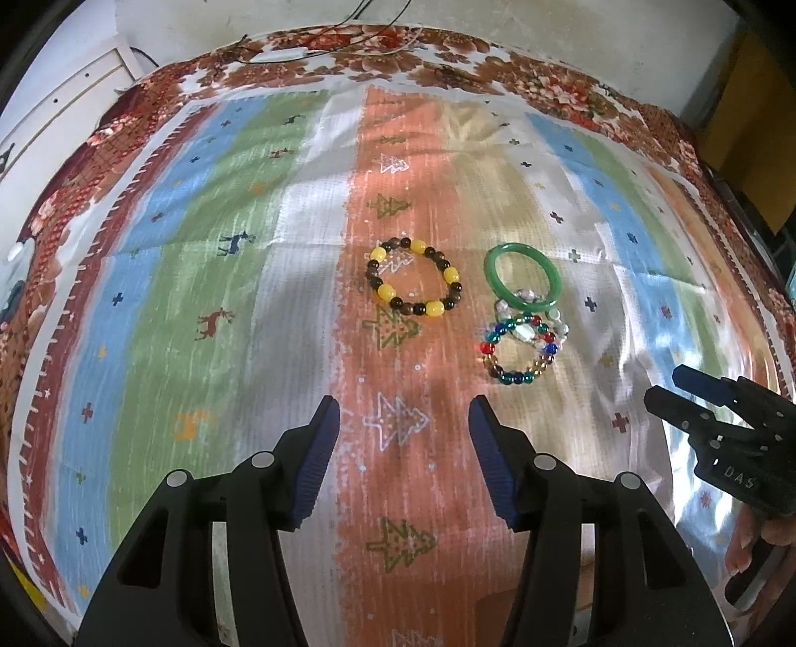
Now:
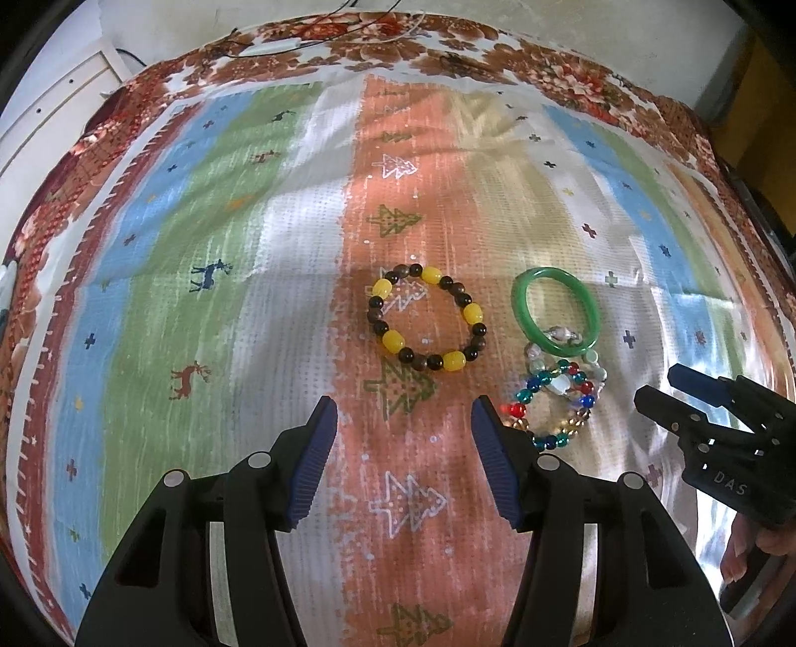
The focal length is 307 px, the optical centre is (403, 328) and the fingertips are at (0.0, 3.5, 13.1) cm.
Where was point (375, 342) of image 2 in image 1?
[371, 293]
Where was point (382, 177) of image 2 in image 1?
[380, 172]
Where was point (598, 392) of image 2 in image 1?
[561, 343]
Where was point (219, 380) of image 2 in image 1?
[242, 322]
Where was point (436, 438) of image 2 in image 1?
[420, 367]
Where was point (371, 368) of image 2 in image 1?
[368, 311]
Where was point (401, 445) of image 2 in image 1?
[391, 370]
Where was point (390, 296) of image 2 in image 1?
[384, 261]
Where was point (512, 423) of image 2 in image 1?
[483, 359]
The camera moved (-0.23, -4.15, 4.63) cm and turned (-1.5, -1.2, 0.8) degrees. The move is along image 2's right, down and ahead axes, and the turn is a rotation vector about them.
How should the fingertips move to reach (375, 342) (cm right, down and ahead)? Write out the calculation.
Match in image 1: (371, 293)
Lens distortion: small
Corrected for the turn = (371, 293) rotated by (1.5, 1.2, -0.8) degrees = (377, 285)
Parallax in y = 285 − 342 = -57 px
Pixels from centre = 285 − 328 = -43 px
Depth = (focal length × move down − pixels from centre × move ahead) ÷ parallax = (307 × (-4.15) − (-43) × 4.63) ÷ (-57) = (-1274.05 − (-199.09)) ÷ (-57) = -1074.96 ÷ (-57) = 18.9 cm
Right of the camera = (x − centre x) × depth ÷ focal length = (375 − 403) × 18.9 ÷ 307 = -1.7 cm
Down from the camera = (y − centre y) × depth ÷ focal length = (342 − 328) × 18.9 ÷ 307 = 0.9 cm
Offset = (right, down, depth) − fingertips = (-1.7, 0.9, 18.9) − (0.0, 3.5, 13.1) = (-1.7, -2.6, 5.8) cm
Between the fingers? no
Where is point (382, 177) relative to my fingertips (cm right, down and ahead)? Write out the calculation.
Match in image 1: (380, 172)
Lens distortion: too large to triangulate
Depth ≈ 25.6 cm
Right of the camera ≈ -1.9 cm
Down from the camera ≈ -13.9 cm
Offset = (right, down, depth) − fingertips = (-1.9, -13.9, 25.6) − (0.0, 3.5, 13.1) = (-1.9, -17.4, 12.5) cm
Between the fingers? no
